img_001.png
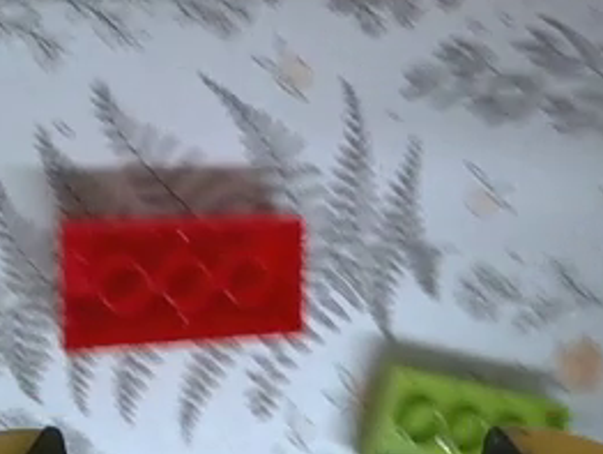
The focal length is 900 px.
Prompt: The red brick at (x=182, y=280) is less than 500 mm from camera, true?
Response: yes

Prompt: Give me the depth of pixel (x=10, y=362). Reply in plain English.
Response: Pixel (x=10, y=362) sits about 239 mm away.

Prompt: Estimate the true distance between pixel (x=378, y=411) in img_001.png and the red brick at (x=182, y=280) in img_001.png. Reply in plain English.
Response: Straight line: 77 mm.

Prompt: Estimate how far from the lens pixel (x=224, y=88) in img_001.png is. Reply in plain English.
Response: Approximately 251 mm.

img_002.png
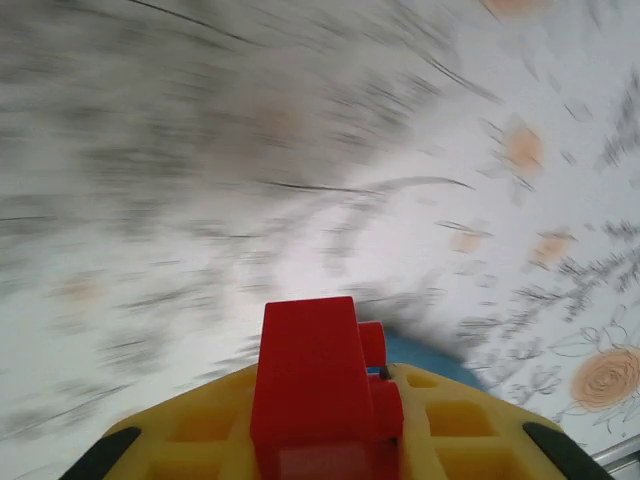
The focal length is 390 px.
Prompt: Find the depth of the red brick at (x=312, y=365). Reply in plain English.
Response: About 69 mm from the camera.

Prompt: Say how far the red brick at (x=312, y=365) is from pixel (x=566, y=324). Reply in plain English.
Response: I get 164 mm.

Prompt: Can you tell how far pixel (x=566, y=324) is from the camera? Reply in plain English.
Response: Approximately 182 mm.

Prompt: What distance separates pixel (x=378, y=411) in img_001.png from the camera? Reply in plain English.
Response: Somewhere near 271 mm.

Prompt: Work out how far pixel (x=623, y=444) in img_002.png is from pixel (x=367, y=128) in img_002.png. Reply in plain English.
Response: About 235 mm.

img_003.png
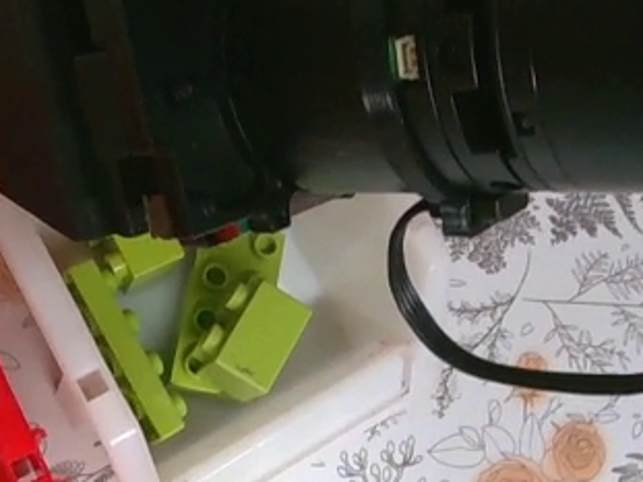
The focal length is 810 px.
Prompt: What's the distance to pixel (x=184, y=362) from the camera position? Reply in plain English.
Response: 269 mm from the camera.

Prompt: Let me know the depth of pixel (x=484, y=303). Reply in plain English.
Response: Its depth is about 349 mm.

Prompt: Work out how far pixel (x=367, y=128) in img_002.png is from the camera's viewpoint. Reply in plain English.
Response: 139 mm, roughly.

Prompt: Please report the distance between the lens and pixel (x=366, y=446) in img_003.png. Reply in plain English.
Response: It's about 313 mm away.

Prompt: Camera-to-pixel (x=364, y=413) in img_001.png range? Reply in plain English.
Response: 277 mm from the camera.

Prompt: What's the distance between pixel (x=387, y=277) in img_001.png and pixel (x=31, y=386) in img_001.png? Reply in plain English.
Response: Estimated: 107 mm.

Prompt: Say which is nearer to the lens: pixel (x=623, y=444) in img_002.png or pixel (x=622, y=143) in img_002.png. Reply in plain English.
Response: Pixel (x=622, y=143) in img_002.png is closest.

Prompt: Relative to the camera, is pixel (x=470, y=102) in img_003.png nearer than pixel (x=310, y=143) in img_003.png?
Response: yes

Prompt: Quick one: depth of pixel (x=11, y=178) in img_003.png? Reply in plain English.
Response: Looks like 191 mm.

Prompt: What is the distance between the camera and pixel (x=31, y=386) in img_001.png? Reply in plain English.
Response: It's roughly 242 mm from the lens.

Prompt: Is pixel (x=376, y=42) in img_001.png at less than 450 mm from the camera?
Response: yes

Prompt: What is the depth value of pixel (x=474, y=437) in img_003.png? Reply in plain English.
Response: Looks like 330 mm.

